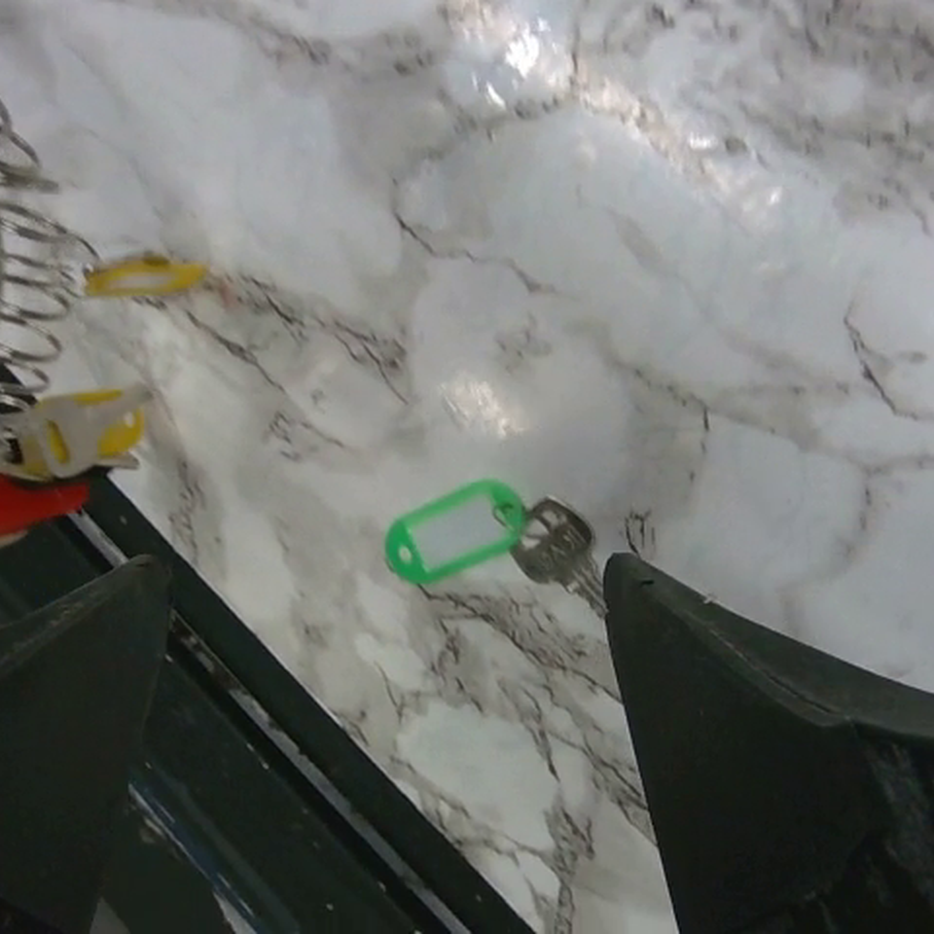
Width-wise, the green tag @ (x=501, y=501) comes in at 2.3 cm.
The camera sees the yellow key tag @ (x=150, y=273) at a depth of 26.6 cm.
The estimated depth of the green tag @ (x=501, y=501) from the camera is 22.6 cm.
